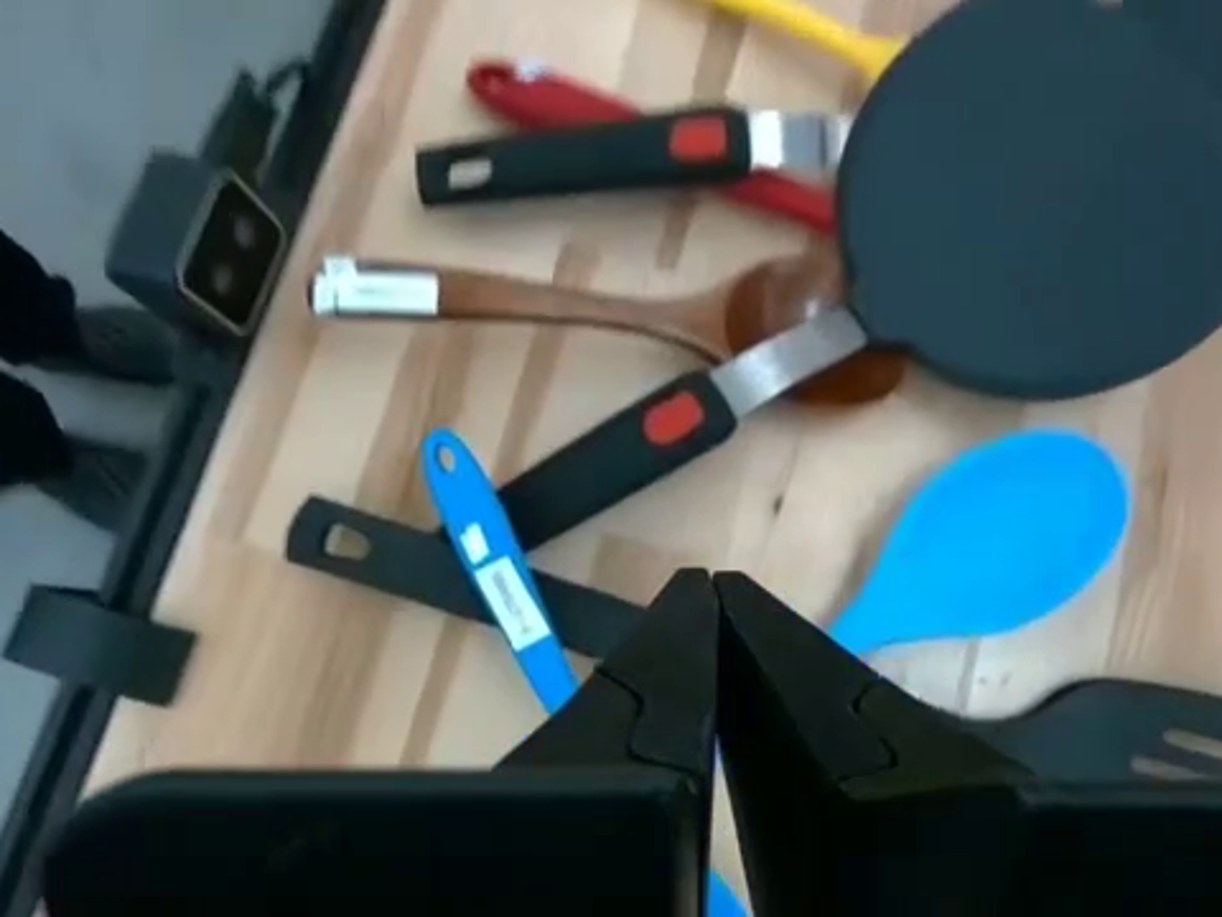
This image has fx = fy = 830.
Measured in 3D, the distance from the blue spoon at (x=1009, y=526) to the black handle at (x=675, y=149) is 170mm.
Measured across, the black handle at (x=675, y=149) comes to 22mm.
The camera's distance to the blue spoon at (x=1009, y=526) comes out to 273mm.
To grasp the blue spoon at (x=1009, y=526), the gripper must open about 55mm.
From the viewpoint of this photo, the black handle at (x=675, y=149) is 287mm away.
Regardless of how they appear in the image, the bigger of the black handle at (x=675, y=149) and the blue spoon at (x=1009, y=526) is the black handle.
